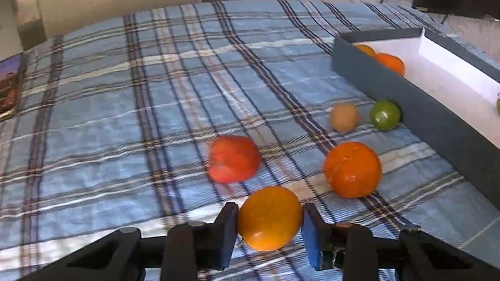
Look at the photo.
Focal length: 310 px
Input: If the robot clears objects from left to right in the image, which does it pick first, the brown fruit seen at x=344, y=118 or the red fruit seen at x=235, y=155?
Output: the red fruit
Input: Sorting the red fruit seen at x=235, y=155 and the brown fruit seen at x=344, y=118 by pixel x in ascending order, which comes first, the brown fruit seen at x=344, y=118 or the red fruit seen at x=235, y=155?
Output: the red fruit
